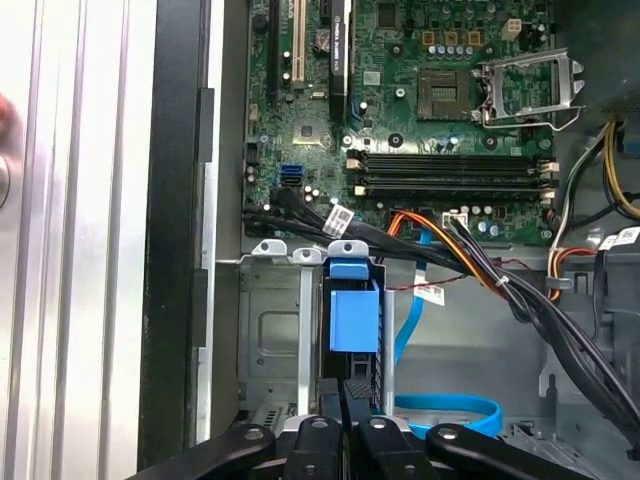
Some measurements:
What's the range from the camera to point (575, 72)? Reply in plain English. It's 11.3 inches away.
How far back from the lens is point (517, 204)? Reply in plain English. About 12.2 inches.
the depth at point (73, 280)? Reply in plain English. It's 13.3 inches away.
